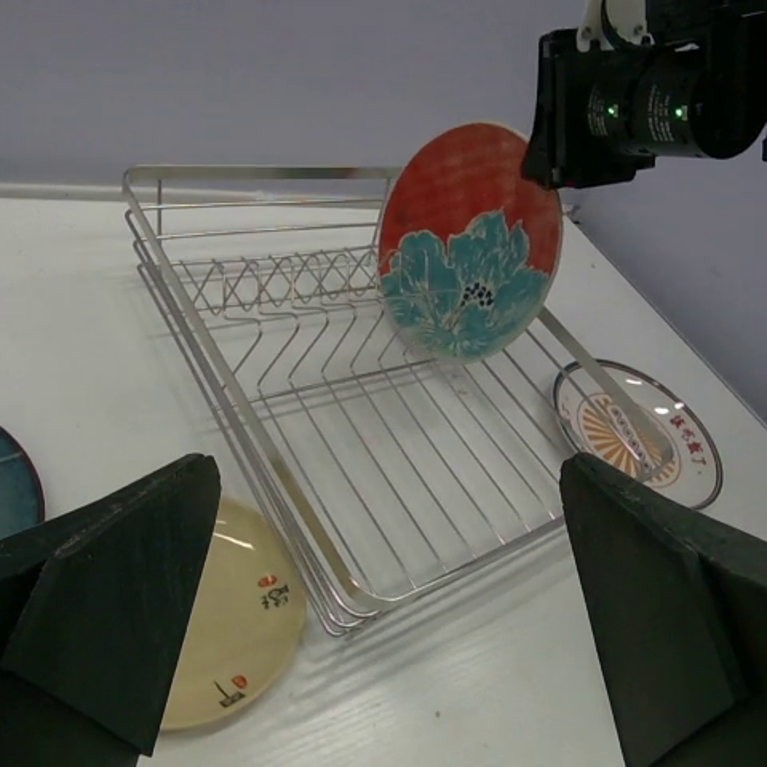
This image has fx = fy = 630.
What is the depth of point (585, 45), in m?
0.388
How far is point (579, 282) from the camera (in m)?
0.866
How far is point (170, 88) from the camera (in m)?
0.604
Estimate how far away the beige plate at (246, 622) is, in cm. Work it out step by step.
Actual span ≈ 12.6 cm
Edges: (221, 718), (271, 530)
Span in the image = √((271 − 221)² + (718 − 530)²) = 195 px
Distance = focal length × actual span ÷ span in the image = 630 × 12.6 ÷ 195 = 40.7 cm
